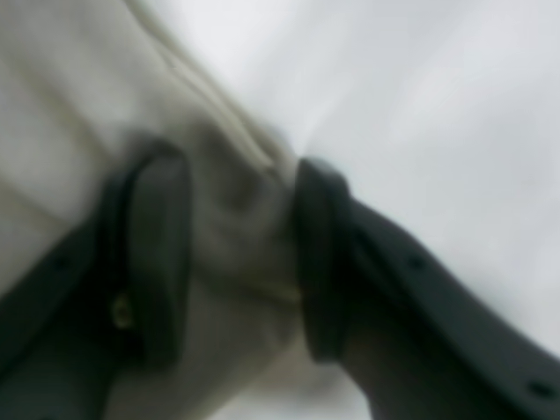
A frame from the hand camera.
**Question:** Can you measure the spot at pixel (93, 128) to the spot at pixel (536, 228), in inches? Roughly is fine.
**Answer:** 5

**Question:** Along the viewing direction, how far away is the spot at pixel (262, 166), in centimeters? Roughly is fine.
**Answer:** 10

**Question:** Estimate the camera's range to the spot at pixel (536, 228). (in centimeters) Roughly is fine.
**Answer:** 14

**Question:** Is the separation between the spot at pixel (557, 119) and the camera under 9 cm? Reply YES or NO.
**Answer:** NO

